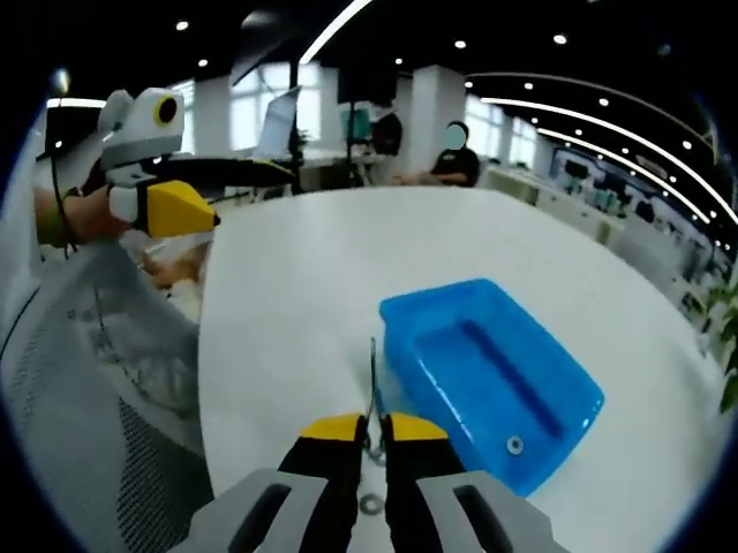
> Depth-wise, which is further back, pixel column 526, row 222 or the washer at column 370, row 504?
The more distant is pixel column 526, row 222.
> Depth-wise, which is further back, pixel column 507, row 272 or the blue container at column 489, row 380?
The more distant is pixel column 507, row 272.
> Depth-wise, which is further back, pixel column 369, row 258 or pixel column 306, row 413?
The more distant is pixel column 369, row 258.
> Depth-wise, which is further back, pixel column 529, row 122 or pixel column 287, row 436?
The more distant is pixel column 529, row 122.
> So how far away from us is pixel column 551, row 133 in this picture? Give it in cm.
Maybe 369.0 cm.
